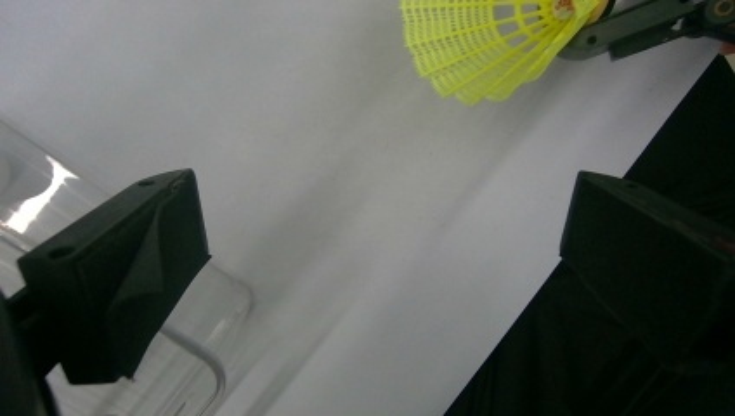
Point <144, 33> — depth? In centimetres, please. Roughly 16.5 centimetres.
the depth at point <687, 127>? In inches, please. Estimated at 10.6 inches.
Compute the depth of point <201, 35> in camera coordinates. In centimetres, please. The camera is 17.0 centimetres from point <201, 35>.
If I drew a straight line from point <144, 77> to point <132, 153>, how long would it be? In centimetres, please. 3.5 centimetres
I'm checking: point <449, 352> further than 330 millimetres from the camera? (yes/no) no
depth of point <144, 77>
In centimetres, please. I'd say 16.7 centimetres.
